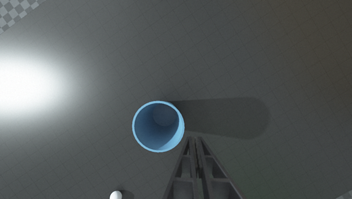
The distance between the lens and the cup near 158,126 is 14 in.
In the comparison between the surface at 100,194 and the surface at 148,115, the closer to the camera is the surface at 148,115.
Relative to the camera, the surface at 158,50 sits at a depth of 14 in.
